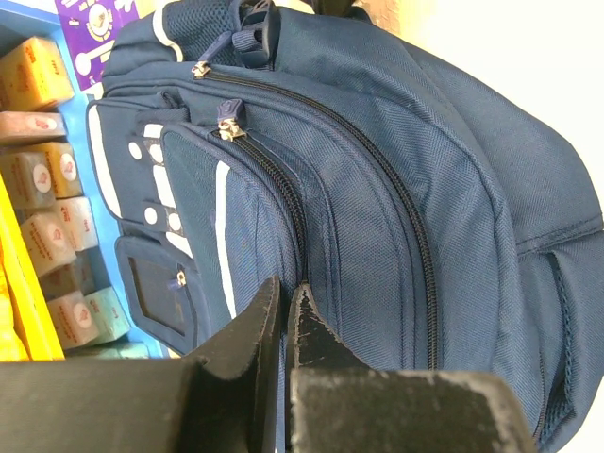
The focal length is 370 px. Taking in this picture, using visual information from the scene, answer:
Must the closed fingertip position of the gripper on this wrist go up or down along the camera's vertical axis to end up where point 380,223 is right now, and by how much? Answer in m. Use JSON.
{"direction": "up", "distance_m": 0.027}

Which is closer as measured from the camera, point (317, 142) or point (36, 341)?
point (317, 142)

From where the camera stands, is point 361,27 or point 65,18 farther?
point 65,18

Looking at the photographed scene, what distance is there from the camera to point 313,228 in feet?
0.530

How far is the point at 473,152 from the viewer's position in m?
0.164

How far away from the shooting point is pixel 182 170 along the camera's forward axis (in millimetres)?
196

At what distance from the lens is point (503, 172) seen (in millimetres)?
208

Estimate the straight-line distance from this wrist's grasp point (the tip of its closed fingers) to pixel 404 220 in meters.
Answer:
0.061

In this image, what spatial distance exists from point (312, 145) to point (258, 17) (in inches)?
4.69

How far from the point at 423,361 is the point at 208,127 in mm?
155

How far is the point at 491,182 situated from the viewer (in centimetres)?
16.3

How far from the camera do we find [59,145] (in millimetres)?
457

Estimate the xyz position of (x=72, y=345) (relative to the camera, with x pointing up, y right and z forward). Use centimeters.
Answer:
(-15.0, -30.5, 47.0)

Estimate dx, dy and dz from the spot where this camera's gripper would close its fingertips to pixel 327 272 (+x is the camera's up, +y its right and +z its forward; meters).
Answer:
(0.006, 0.017, 0.013)

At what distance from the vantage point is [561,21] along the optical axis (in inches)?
10.49

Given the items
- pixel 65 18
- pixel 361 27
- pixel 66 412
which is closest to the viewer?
pixel 66 412

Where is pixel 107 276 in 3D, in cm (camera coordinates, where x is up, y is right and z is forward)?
(-6.6, -27.8, 50.5)

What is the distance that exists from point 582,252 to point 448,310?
0.098 m

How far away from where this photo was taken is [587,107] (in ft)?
0.894

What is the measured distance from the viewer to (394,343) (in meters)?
0.167

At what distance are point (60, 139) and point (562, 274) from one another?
1.792ft

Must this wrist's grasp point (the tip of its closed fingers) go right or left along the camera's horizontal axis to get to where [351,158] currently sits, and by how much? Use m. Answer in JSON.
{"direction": "right", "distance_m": 0.028}

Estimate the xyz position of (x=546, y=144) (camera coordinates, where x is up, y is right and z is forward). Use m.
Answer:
(0.050, 0.141, 0.215)

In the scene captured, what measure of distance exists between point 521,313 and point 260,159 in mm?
145

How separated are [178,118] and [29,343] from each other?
0.317 metres

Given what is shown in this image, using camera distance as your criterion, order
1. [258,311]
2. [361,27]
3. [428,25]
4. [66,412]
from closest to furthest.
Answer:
[66,412], [258,311], [361,27], [428,25]

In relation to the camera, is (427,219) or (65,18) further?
(65,18)
